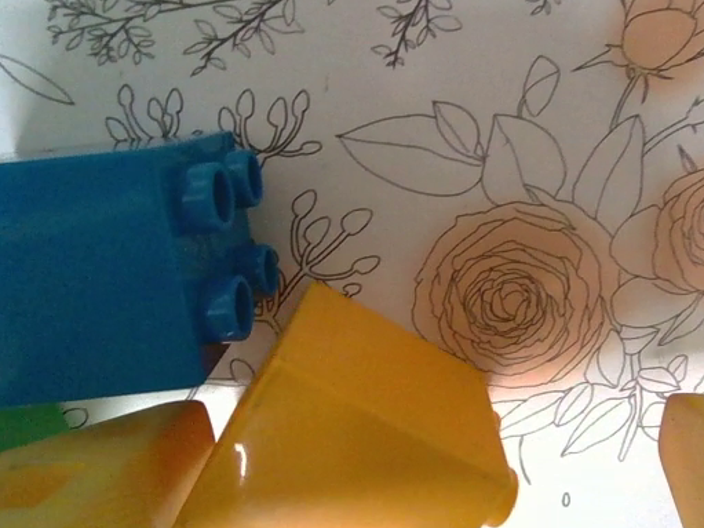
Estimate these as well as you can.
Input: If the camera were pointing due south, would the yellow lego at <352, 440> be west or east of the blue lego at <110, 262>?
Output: west
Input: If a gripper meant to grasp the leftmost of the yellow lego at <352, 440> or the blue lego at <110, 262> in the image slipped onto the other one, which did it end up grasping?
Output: the yellow lego
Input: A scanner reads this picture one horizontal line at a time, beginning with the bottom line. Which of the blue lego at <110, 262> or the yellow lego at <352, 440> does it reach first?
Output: the yellow lego
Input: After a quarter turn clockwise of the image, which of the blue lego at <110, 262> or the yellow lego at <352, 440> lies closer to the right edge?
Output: the blue lego
